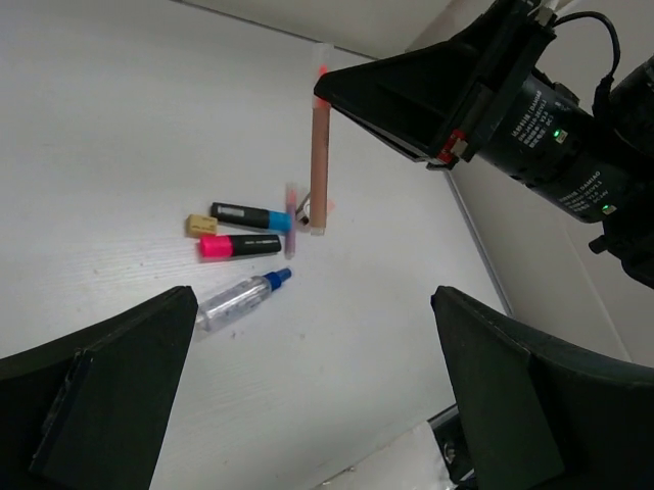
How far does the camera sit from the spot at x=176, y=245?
The depth is 17.7 in.
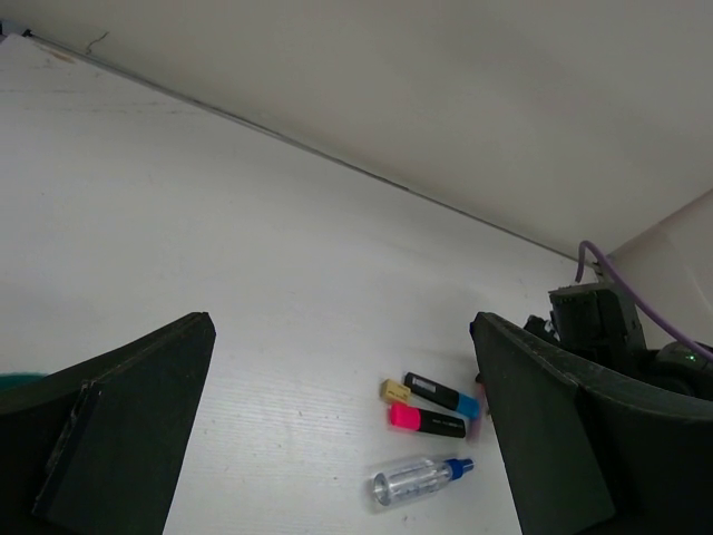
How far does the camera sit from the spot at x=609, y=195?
The depth is 32.3 in.
